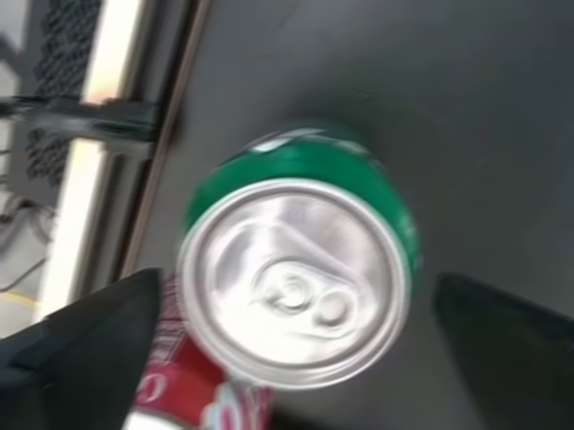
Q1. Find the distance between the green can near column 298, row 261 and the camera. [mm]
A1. 96 mm

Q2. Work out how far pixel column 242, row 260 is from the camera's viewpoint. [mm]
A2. 97 mm

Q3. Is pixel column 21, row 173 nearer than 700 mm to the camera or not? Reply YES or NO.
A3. YES

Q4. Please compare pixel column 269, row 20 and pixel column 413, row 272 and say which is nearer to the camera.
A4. pixel column 413, row 272

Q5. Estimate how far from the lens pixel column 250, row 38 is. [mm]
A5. 192 mm

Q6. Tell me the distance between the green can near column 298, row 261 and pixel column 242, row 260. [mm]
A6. 13 mm

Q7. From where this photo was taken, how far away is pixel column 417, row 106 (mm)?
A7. 199 mm

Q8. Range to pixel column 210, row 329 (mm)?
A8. 102 mm

